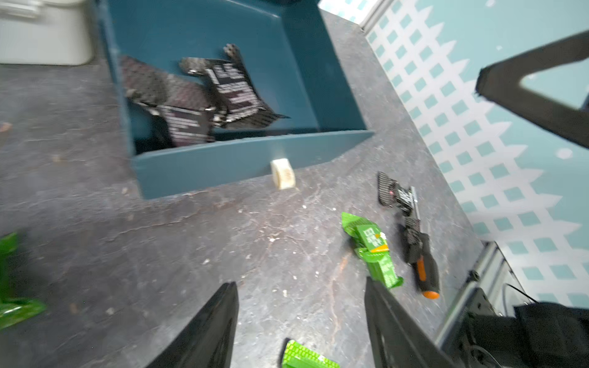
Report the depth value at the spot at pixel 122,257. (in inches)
6.9 inches
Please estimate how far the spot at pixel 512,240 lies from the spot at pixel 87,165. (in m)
0.812 metres
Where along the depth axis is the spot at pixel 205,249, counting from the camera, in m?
0.206 metres
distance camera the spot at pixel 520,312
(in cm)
29.6 centimetres
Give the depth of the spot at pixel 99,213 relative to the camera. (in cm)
17.8 centimetres
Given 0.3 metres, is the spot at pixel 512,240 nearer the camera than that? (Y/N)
N
